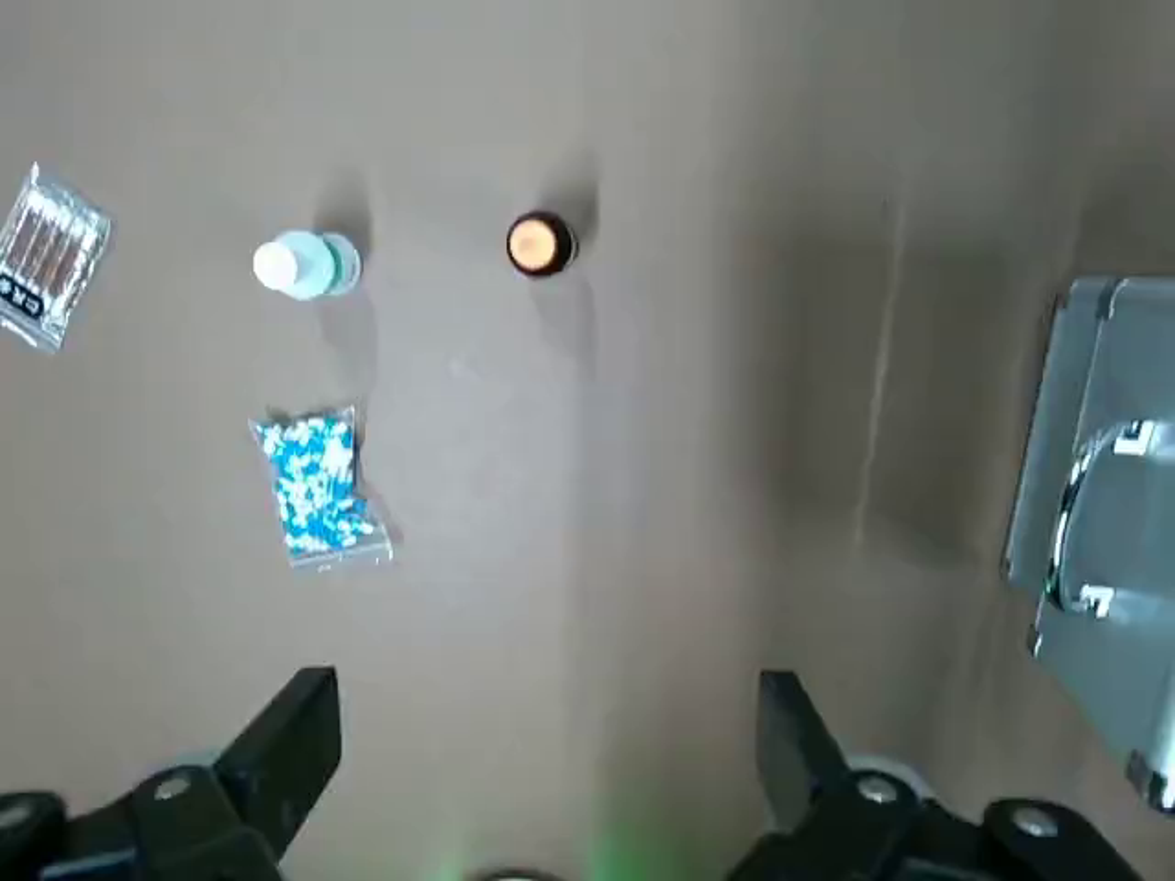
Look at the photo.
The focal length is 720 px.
Q1. Which side of the pill bag @ [333, 527] do I nudge, left or right, so it ends up farther from the middle of the image?
A1. Right.

Q2. Which half of the photo, right or left, would you crop off to keep the white bottle @ [303, 265]?
A2. Right.

Q3. To bring the white bottle @ [303, 265] to the middle of the view, should the image content be dragged left or right?
A3. Right.

